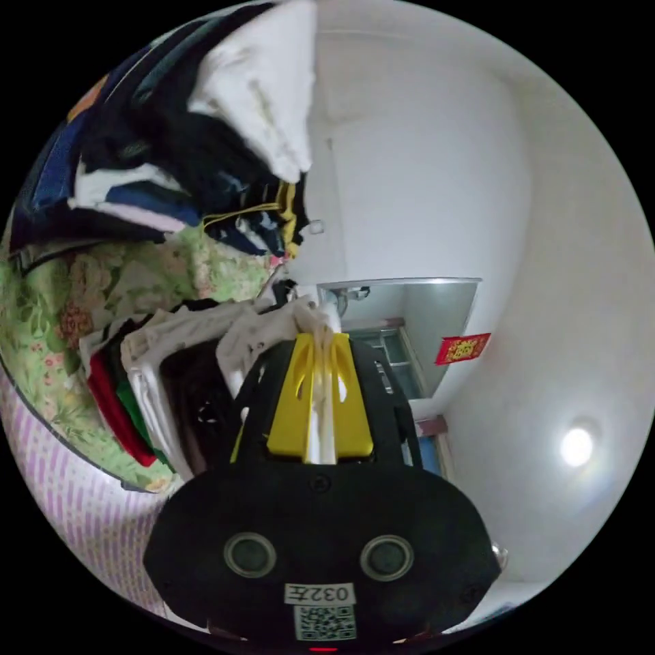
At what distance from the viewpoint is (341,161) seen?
1.060 meters

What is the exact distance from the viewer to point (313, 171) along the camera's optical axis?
3.623ft

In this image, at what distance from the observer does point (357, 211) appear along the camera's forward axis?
1.299 meters

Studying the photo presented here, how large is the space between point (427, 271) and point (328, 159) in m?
1.268

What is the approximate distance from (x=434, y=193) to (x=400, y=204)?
1.067ft

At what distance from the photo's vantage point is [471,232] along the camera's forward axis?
1315 millimetres

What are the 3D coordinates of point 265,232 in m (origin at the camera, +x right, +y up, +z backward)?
(-0.264, 0.413, -0.707)

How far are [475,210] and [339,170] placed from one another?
1.223 m

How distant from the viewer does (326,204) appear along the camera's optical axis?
1.270 meters

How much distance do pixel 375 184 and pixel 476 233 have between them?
1036 millimetres

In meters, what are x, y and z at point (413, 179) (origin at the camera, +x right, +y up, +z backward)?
(0.648, 1.174, -1.106)

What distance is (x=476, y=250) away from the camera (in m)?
1.415

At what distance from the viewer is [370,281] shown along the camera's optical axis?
1.672 m

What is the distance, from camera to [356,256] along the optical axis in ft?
5.045

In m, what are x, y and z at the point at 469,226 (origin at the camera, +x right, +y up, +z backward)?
(1.246, 0.947, -1.284)

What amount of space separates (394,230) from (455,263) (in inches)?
27.65

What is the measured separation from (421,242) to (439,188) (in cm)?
49.5

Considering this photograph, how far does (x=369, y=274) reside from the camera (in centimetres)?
164.1

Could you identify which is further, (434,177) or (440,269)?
(440,269)
